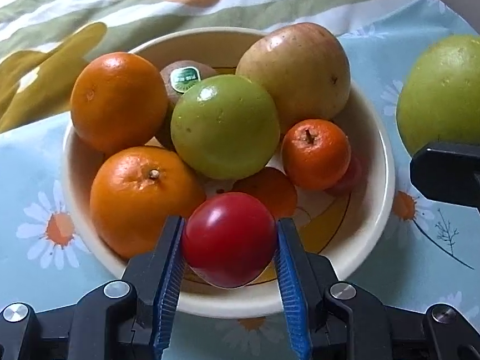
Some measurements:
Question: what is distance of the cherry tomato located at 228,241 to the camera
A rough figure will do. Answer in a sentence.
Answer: Measured from the camera, the cherry tomato located at 228,241 is 10cm away.

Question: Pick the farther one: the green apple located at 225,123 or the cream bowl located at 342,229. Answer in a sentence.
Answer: Comparing the cream bowl located at 342,229 and the green apple located at 225,123, the more distant object is the cream bowl.

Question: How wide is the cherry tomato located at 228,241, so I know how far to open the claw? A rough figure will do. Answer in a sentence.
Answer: In reality, the cherry tomato located at 228,241 is 3cm wide.

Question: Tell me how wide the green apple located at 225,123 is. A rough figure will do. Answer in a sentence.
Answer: For the green apple located at 225,123, the width is 5cm.

